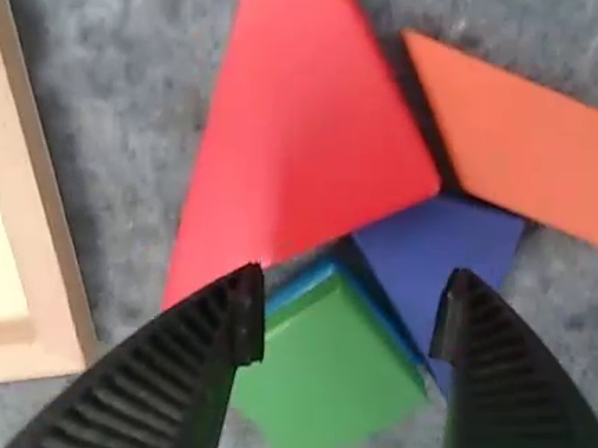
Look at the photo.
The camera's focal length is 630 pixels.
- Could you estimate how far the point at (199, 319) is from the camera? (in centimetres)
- 10.6 cm
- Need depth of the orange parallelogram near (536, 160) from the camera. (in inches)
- 5.2 in
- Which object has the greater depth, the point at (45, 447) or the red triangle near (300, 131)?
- the red triangle near (300, 131)
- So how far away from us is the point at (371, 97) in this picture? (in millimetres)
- 124 mm
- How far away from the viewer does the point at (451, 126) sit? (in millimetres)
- 129 mm
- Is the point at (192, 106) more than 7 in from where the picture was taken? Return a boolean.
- false
